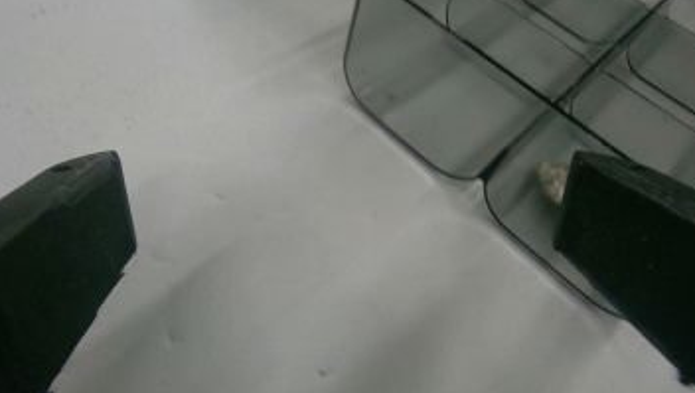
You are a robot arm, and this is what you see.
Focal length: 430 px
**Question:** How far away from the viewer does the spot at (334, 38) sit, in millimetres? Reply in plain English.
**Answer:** The range from the camera to the spot at (334, 38) is 169 millimetres.

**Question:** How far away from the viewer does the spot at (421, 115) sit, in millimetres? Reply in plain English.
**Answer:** The range from the camera to the spot at (421, 115) is 155 millimetres.

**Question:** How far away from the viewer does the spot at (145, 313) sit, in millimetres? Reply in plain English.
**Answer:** The range from the camera to the spot at (145, 313) is 102 millimetres.

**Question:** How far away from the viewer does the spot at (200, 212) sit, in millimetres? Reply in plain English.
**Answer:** The range from the camera to the spot at (200, 212) is 118 millimetres.

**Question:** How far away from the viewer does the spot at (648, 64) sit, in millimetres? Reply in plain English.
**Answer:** The range from the camera to the spot at (648, 64) is 206 millimetres.

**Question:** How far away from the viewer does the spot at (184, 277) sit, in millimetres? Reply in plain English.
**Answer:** The range from the camera to the spot at (184, 277) is 108 millimetres.

